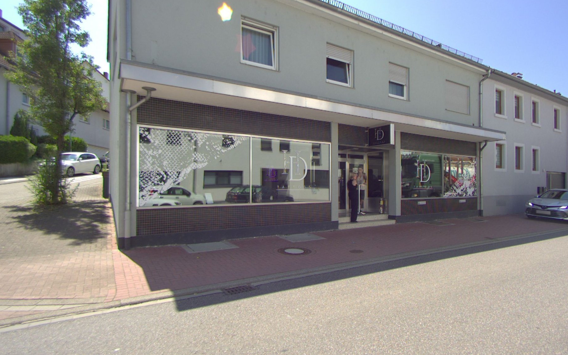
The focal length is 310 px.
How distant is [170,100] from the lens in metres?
7.42

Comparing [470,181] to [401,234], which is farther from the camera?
[470,181]

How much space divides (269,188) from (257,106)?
301 inches

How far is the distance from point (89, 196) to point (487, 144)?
1876 cm

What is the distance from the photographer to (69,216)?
8.69 meters

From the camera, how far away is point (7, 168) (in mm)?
17807

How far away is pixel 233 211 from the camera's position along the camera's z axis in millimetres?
8198

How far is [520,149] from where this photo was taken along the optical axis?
16939 mm

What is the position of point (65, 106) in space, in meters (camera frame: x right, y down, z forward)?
(-7.61, -2.37, 10.78)

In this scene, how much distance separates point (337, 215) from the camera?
10.5 metres

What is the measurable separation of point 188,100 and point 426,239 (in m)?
7.21

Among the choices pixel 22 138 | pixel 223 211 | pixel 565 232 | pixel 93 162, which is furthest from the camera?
pixel 93 162

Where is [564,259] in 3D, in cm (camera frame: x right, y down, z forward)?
(580, 164, 622)

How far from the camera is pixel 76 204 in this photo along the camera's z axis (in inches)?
401

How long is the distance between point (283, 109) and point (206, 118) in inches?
83.3

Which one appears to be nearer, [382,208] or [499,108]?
[382,208]

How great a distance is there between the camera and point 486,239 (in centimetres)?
873

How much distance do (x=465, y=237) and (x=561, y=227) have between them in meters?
5.59

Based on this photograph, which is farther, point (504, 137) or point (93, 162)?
point (93, 162)

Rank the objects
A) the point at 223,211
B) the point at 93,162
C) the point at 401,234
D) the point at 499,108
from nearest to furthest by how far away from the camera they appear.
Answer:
the point at 223,211 → the point at 401,234 → the point at 499,108 → the point at 93,162

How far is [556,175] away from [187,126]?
79.2ft

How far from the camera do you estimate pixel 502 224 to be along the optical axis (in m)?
11.5

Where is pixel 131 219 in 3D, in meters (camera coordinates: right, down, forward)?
(-3.40, 0.91, 6.87)
